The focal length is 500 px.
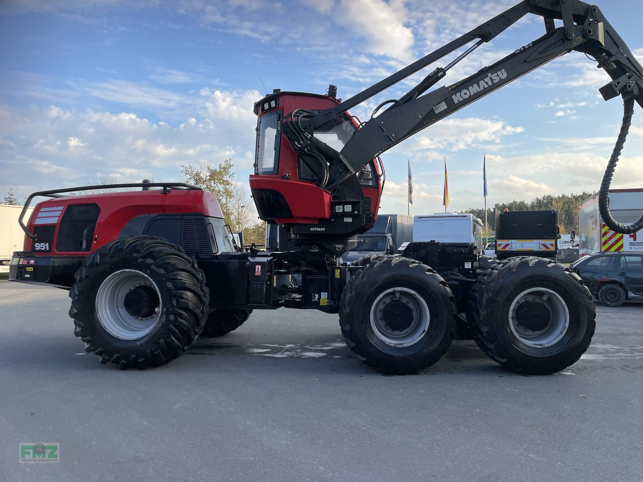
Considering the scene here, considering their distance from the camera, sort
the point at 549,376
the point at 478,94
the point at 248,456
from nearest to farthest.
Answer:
the point at 248,456 < the point at 549,376 < the point at 478,94

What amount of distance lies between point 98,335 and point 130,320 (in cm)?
50

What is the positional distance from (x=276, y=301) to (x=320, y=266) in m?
1.08

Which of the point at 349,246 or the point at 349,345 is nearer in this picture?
the point at 349,345

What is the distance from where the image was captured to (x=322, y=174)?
7387 mm

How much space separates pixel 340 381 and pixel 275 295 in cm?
181

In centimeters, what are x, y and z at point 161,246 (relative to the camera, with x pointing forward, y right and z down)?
(667, -214, 7)

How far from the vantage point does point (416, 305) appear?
647 cm

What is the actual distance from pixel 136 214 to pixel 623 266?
13.4 meters

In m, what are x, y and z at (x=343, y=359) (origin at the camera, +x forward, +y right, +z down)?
(7.19, 0.32, 1.71)

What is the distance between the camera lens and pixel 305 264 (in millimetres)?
7934

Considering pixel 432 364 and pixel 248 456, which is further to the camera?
pixel 432 364

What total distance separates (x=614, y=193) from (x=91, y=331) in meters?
16.6

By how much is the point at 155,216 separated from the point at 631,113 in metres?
7.14

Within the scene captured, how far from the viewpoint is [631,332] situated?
9.60 m

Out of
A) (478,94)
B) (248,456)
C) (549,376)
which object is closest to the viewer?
(248,456)

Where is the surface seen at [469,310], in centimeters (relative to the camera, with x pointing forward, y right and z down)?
(655, 194, 91)

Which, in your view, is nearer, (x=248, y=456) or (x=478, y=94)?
(x=248, y=456)

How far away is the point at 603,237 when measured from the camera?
55.1 ft

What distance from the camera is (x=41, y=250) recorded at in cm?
772

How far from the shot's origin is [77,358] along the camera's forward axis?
727 centimetres

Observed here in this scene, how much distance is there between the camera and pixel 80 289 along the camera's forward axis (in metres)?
6.67

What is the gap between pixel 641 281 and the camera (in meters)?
14.1
